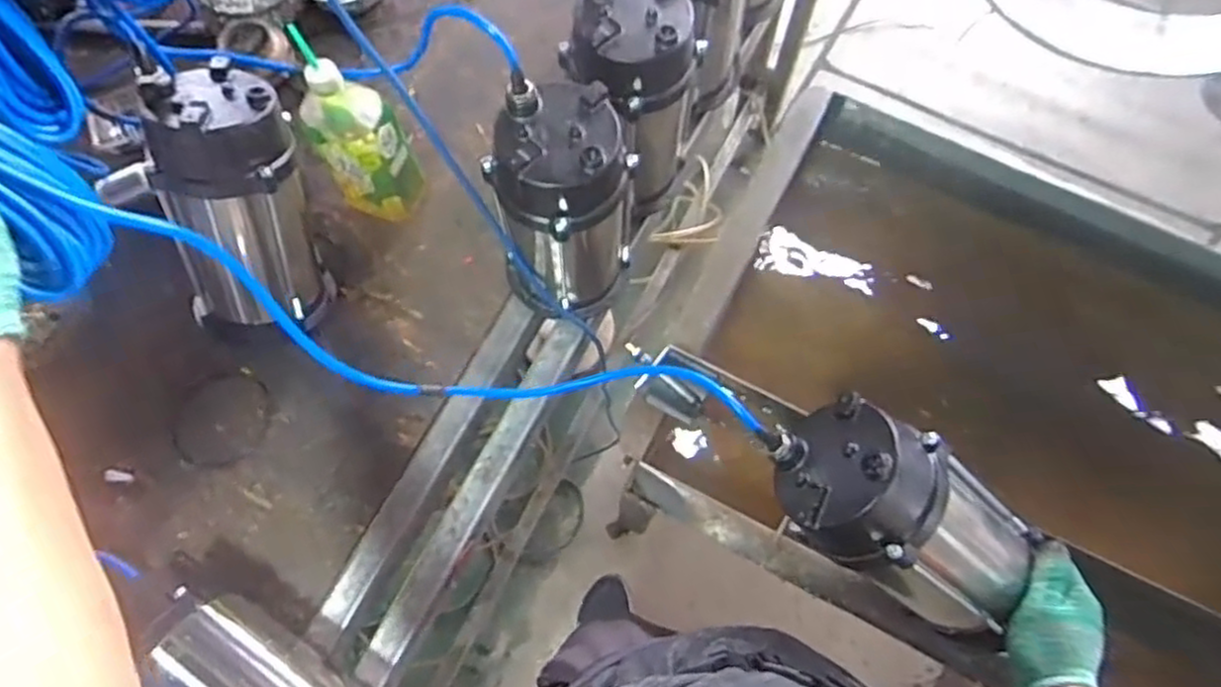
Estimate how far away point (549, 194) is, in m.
0.69
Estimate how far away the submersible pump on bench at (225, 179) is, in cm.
73.3
